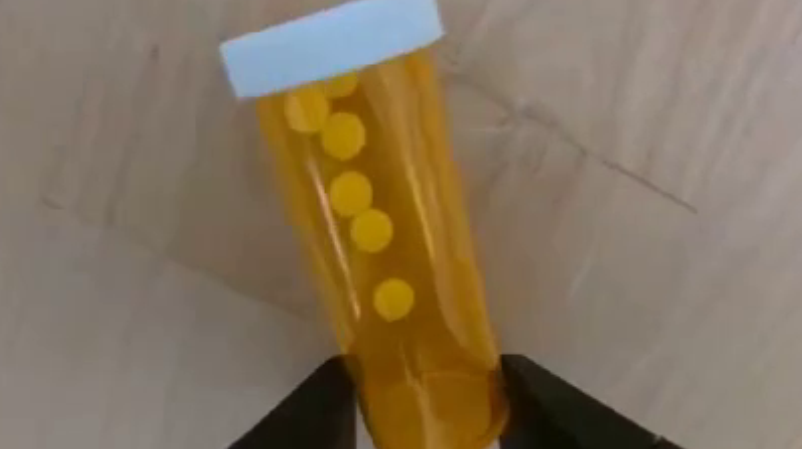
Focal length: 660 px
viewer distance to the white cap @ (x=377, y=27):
0.07 meters.
